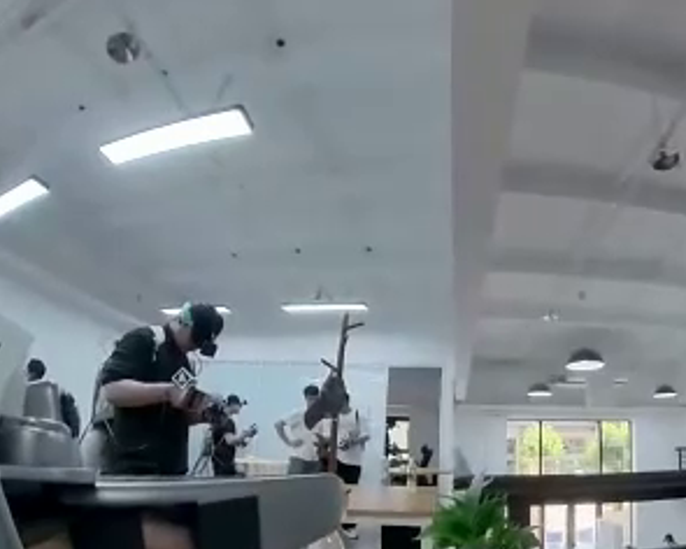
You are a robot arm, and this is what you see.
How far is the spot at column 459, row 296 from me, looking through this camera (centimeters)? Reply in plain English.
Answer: The camera is separated from the spot at column 459, row 296 by 229.2 cm.
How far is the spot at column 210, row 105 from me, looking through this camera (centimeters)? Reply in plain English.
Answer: The camera is separated from the spot at column 210, row 105 by 306.4 cm.
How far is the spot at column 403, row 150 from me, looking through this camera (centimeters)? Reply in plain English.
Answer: The camera is separated from the spot at column 403, row 150 by 318.9 cm.
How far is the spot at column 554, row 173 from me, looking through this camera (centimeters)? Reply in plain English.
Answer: The camera is separated from the spot at column 554, row 173 by 291.1 cm.
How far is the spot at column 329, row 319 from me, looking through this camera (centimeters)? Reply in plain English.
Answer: The camera is separated from the spot at column 329, row 319 by 607.4 cm.
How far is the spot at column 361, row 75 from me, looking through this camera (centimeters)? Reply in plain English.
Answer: The camera is separated from the spot at column 361, row 75 by 263.1 cm.
